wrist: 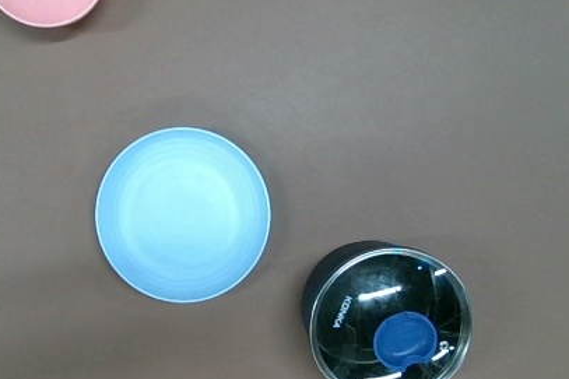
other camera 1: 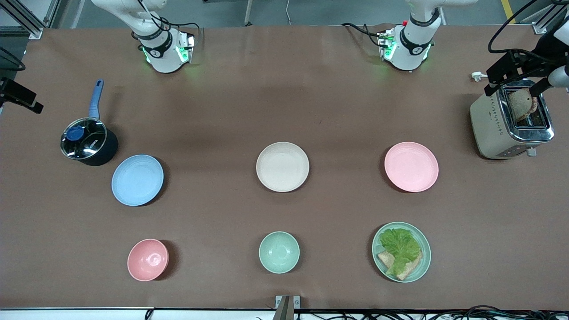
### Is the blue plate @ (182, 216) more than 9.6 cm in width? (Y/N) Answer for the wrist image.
Y

